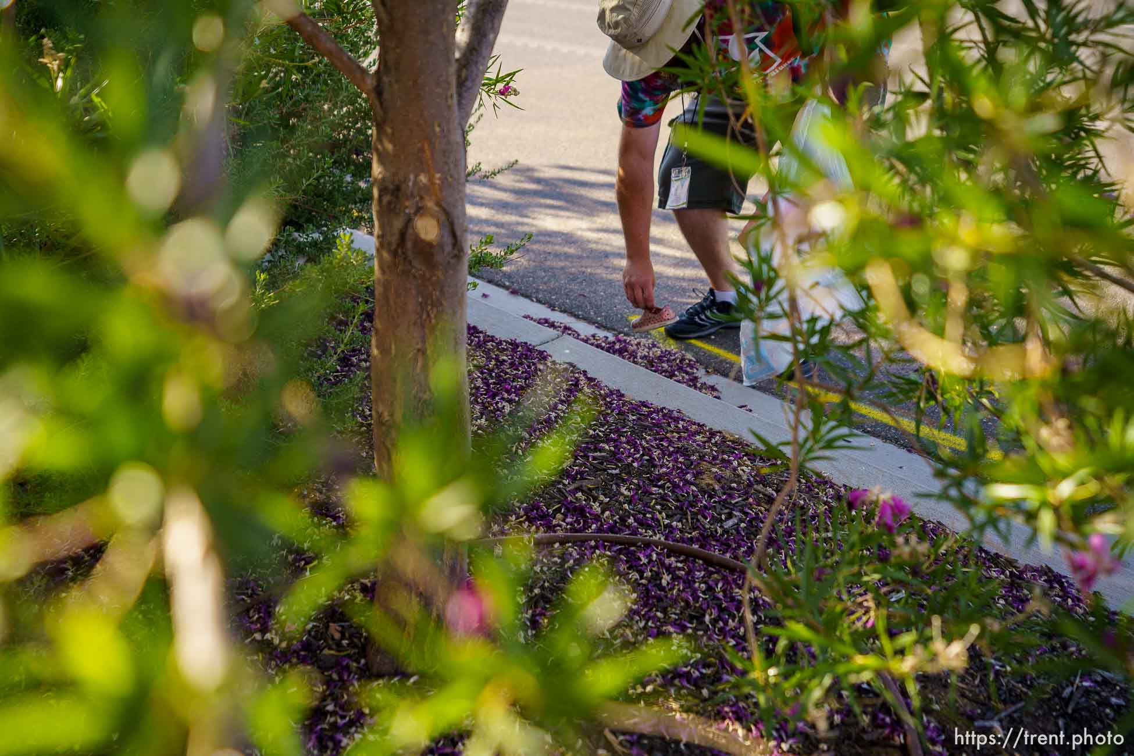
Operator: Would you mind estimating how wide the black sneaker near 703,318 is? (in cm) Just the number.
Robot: 9.5
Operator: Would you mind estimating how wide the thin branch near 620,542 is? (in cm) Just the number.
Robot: 1.7
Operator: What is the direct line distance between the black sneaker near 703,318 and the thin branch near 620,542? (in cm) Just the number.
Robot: 136.8
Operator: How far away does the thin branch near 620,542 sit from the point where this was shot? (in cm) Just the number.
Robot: 200.7
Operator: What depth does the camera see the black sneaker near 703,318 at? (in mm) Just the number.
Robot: 3257
